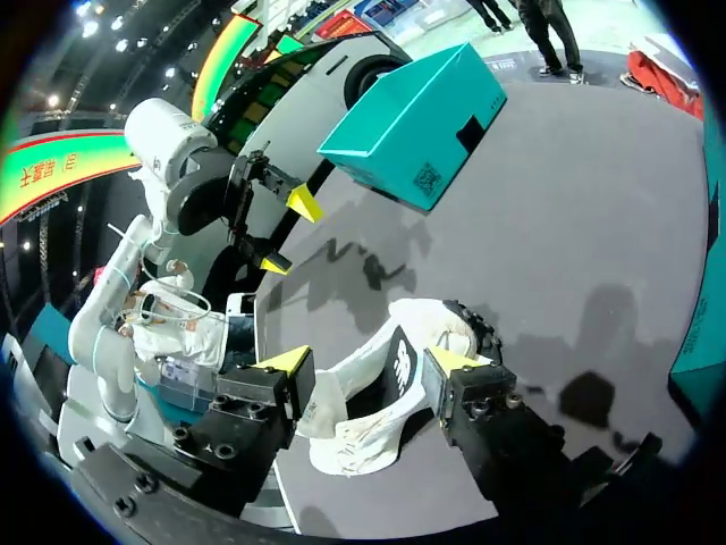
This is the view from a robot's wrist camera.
Seen from the camera, the surface at 388,158 lies at a depth of 0.305 metres.
The distance from the camera to the surface at 255,217 is 2.383 metres.
Seen from the camera, of the surface at 539,370 and the surface at 317,134 the further one is the surface at 317,134.
